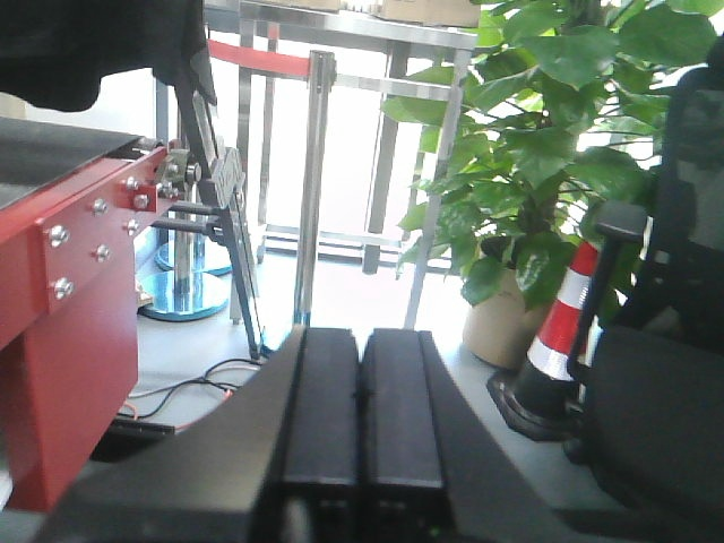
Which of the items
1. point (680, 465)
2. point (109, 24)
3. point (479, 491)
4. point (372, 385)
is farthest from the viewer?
point (680, 465)

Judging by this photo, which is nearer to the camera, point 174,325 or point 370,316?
point 174,325

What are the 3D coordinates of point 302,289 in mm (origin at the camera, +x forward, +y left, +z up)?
(1624, 138, -137)

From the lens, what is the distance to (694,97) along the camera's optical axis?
41.42 inches

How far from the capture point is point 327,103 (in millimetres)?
1410

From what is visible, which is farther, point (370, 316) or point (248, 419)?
point (370, 316)

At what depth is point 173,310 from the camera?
5.695ft

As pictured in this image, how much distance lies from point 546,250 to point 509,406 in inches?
17.15

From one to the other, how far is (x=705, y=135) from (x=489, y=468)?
47.00 inches

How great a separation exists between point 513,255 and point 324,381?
59.27 inches

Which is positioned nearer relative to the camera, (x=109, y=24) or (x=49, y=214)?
(x=49, y=214)

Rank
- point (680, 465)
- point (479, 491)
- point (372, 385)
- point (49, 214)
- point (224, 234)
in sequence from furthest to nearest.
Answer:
point (224, 234) → point (680, 465) → point (49, 214) → point (372, 385) → point (479, 491)

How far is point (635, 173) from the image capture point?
4.002 ft

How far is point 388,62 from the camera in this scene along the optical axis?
193.3cm

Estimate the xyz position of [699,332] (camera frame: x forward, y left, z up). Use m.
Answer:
(1.099, -0.687, -0.178)

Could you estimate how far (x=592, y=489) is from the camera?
4.200ft

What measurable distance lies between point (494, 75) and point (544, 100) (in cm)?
31.1

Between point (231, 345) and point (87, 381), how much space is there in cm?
99.9

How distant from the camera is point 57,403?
579 millimetres

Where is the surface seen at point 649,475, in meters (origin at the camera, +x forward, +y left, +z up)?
(0.755, -0.406, -0.318)

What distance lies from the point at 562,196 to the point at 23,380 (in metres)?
1.32

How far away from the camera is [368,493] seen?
2.85 inches

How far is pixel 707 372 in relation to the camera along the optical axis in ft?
3.19
